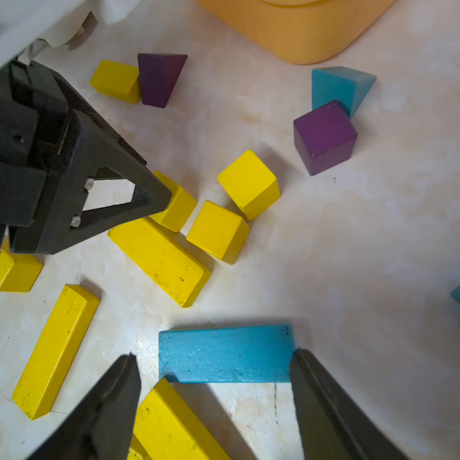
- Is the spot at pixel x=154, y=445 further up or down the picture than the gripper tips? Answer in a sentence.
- In the picture, the spot at pixel x=154, y=445 appears further down.
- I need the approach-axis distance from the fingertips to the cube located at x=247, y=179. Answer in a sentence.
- The approach depth from the fingertips to the cube located at x=247, y=179 is about 10 centimetres.
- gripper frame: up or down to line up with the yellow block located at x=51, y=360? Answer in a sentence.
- To aim directly at the yellow block located at x=51, y=360, the end effector must shift, in its own frame, down.
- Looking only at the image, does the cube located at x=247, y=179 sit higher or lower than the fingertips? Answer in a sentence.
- In the image, the cube located at x=247, y=179 appears higher than the fingertips.
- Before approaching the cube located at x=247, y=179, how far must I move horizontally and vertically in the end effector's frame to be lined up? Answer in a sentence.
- To line the gripper up with the cube located at x=247, y=179 in its own frame, it should move 2 centimetres right and 3 centimetres up.
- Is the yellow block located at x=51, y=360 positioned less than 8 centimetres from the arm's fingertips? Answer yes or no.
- No.
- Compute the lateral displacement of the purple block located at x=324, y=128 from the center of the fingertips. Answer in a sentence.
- Lining my fingers up with the purple block located at x=324, y=128 takes a sideways move of 7 centimetres right.
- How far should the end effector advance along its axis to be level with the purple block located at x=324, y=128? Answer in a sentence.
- In the gripper's forward direction, the gap from the tips to the purple block located at x=324, y=128 measures 11 centimetres.
